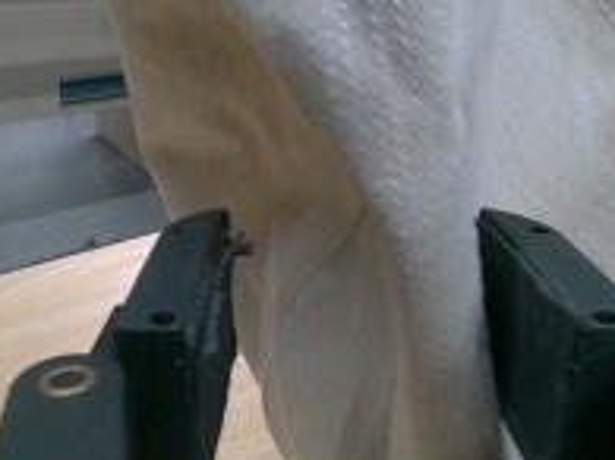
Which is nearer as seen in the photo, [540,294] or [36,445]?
[36,445]

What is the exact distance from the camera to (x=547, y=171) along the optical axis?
149mm

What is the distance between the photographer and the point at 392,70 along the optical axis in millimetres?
89

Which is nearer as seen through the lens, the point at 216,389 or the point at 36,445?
the point at 36,445

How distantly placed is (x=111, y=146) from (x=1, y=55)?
2.426ft

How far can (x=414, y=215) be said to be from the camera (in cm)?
9.0

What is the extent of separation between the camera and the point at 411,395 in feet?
0.309

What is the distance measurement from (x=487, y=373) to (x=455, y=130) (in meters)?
0.033

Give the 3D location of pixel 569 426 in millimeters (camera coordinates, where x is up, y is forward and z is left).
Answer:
(-22, 77, -29)

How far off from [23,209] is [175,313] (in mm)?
1802

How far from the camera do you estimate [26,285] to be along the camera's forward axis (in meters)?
0.528

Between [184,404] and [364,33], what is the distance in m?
0.051

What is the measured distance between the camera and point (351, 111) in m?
0.088

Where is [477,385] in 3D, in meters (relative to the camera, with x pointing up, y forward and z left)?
(-0.021, 0.094, -0.023)

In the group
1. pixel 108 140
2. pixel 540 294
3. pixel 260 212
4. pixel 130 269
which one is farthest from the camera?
pixel 108 140

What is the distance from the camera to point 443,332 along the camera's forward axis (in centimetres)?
9.2

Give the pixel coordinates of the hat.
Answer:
(373, 354)

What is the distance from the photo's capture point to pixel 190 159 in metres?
0.139
